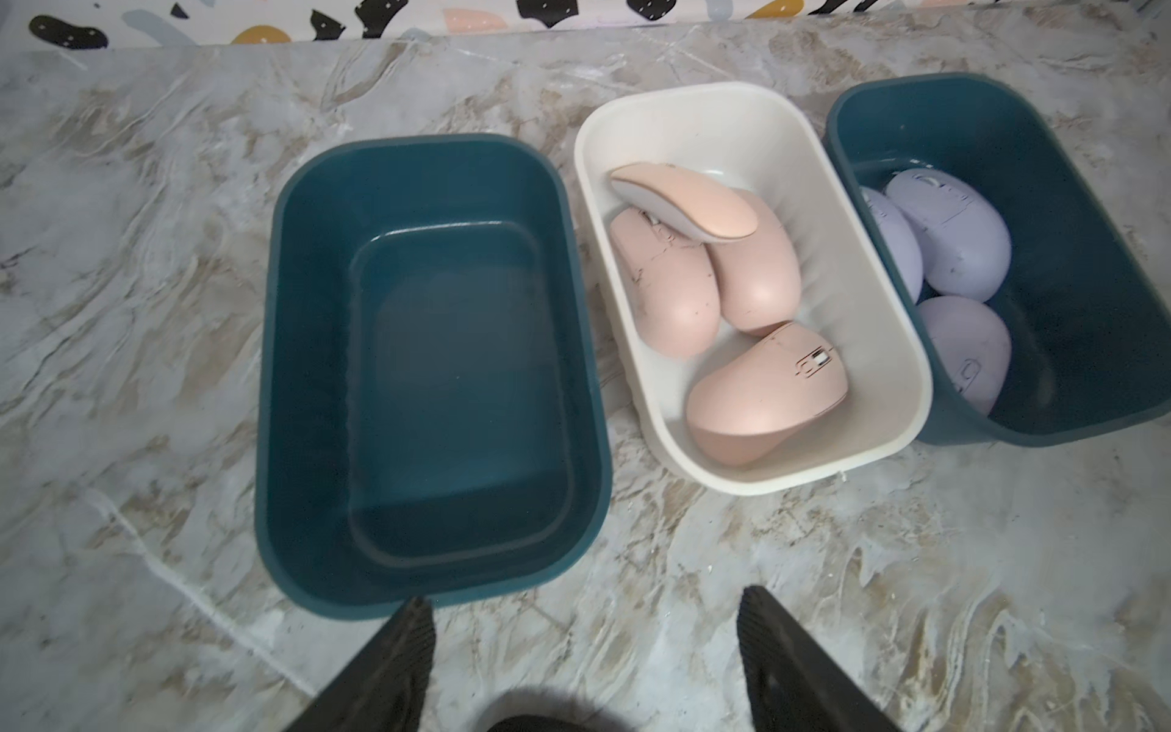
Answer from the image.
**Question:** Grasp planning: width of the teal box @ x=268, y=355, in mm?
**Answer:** 162 millimeters.

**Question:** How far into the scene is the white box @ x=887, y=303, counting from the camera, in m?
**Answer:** 0.233 meters.

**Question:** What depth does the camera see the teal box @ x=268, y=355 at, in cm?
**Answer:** 20.1 centimeters.

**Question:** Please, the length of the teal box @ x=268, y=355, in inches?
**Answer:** 9.4 inches.

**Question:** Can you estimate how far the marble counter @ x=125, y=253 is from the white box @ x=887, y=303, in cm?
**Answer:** 49.2 centimeters.

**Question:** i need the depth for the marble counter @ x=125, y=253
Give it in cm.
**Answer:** 28.1 centimeters.

